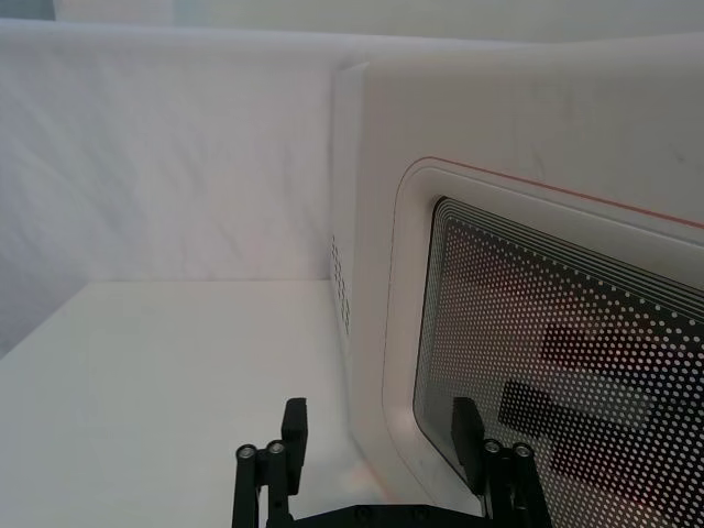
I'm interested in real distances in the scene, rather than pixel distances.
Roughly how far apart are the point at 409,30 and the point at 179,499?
1.872ft

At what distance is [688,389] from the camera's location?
0.366 feet

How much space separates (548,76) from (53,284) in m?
0.613

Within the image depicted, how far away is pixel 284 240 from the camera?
559 millimetres

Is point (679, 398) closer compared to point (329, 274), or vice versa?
point (679, 398)

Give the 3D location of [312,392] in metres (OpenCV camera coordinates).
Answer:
(-0.036, 0.107, 0.364)

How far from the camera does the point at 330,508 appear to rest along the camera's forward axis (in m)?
0.262

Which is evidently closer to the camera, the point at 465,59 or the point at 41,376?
the point at 465,59

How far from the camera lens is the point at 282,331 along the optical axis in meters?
0.455

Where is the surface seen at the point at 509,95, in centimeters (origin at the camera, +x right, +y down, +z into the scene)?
(4.8, -5.3, 13.6)

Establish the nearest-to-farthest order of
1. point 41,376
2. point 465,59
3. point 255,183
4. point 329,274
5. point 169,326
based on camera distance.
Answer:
point 465,59 < point 41,376 < point 169,326 < point 255,183 < point 329,274

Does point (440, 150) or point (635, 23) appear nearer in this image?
point (440, 150)

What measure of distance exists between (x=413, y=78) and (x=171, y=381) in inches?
12.49

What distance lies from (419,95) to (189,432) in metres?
0.278

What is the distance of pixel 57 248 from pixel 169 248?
132mm

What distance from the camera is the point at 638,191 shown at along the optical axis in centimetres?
10.6

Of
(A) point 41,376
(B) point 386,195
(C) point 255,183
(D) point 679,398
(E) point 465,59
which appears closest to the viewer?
(D) point 679,398

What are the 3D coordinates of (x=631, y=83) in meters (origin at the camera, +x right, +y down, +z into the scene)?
(0.066, -0.043, 0.103)

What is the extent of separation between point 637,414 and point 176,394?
0.326m

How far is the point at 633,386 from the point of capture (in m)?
0.142

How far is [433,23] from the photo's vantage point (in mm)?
568

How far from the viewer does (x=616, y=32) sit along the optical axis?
60.9 cm

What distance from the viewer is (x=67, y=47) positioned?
1.464 feet
